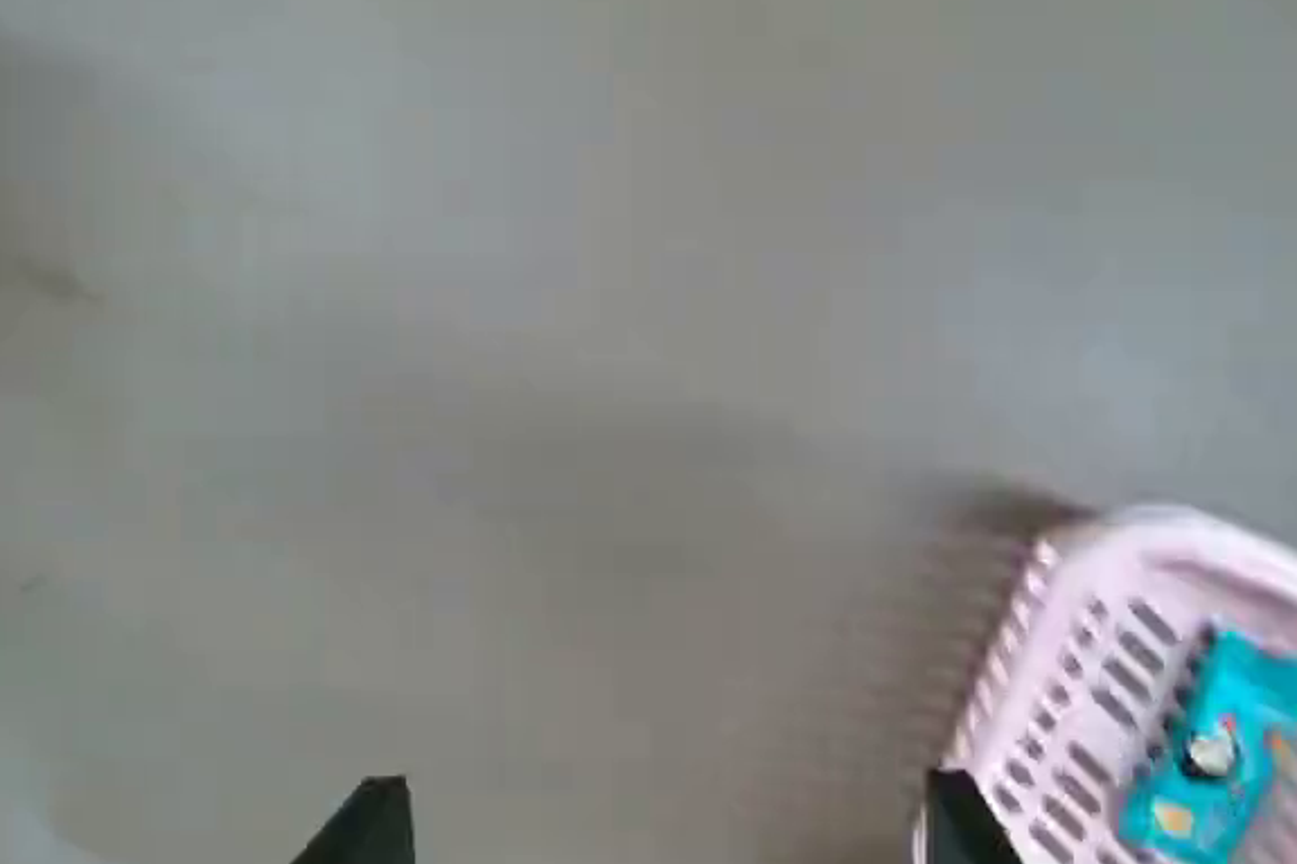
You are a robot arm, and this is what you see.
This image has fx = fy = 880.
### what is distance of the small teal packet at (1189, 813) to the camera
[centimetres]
approx. 47 centimetres

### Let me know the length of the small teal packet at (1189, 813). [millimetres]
approx. 124 millimetres

